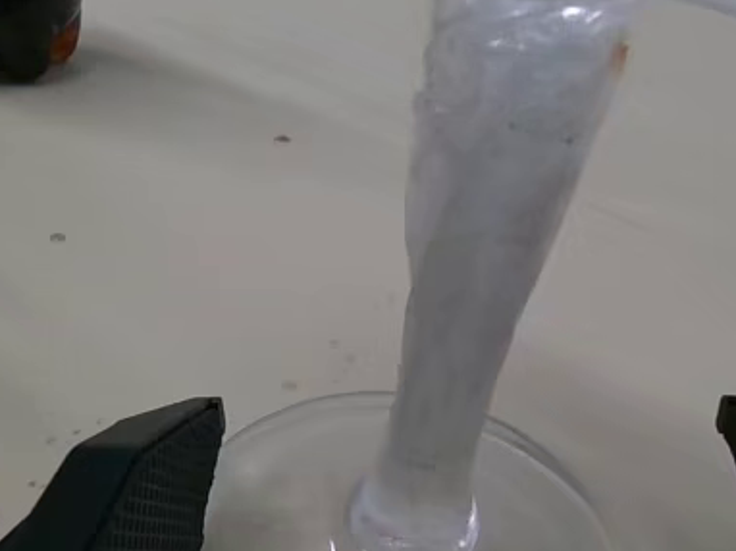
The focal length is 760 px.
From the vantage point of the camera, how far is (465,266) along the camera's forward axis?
6.9 cm

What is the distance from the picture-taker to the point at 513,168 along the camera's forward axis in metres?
0.06

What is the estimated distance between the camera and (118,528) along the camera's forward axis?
67mm

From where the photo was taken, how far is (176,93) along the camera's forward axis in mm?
254

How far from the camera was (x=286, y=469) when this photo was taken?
0.12 metres

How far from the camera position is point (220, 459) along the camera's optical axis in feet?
0.39

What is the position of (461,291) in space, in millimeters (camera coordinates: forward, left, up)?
(70, -9, -2)

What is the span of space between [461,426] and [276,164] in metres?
0.14

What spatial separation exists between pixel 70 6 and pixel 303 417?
7.18 inches

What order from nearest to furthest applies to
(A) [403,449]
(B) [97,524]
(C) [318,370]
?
(B) [97,524], (A) [403,449], (C) [318,370]

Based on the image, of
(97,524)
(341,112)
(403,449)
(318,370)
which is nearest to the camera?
(97,524)

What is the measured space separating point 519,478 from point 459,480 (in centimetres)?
2.1

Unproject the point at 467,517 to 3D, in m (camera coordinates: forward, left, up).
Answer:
(0.109, -0.015, -0.036)

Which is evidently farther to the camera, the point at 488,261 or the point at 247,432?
the point at 247,432

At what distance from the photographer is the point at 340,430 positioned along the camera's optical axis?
126 mm

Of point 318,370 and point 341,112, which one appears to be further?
point 341,112

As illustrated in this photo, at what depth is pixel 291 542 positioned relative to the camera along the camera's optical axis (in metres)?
0.11

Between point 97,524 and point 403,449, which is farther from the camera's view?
point 403,449

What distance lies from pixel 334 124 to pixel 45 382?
5.66 inches

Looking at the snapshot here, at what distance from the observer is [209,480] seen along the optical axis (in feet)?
0.30

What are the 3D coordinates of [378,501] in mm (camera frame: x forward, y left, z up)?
(108, -2, -33)

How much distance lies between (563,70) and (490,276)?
21 mm
